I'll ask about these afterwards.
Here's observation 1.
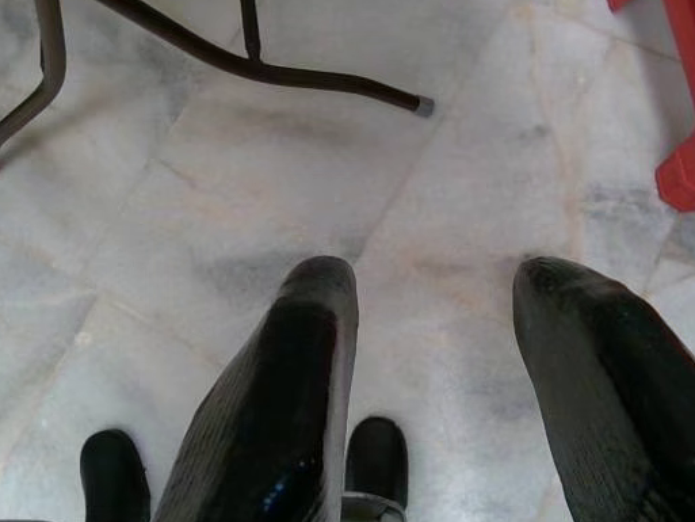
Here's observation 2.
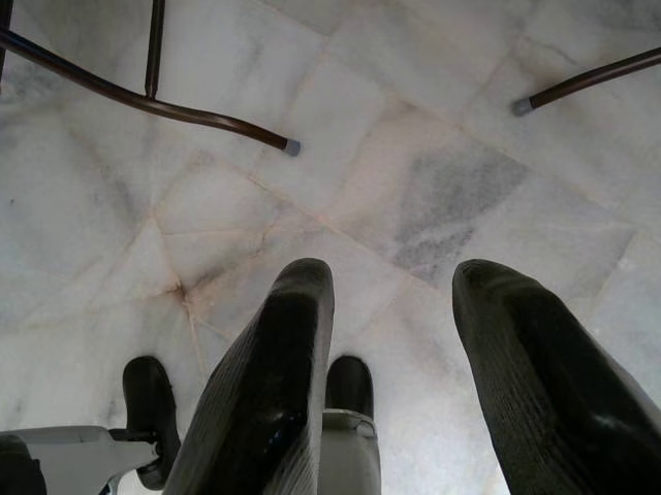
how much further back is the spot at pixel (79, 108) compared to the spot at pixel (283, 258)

Approx. 4.2 inches

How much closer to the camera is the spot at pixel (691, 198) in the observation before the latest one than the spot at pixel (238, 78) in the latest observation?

4.3 inches

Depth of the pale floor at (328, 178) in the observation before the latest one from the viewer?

Approx. 28.6 inches

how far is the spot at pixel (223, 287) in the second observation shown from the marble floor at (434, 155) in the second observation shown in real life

Approx. 16.2 inches

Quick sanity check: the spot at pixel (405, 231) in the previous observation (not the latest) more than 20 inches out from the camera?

Yes

